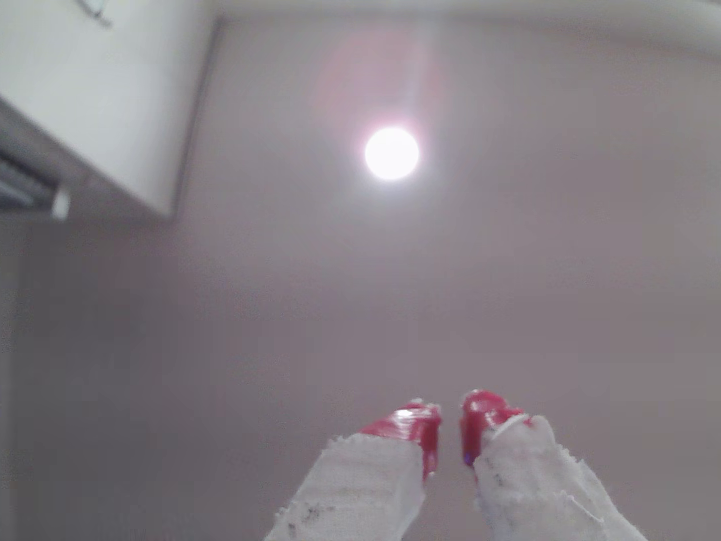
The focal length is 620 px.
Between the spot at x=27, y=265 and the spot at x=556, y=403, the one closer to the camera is the spot at x=556, y=403.
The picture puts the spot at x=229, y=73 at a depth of 105.4 cm.
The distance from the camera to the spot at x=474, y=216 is 96.7 cm.
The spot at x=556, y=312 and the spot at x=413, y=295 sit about 22.6 cm from each other.
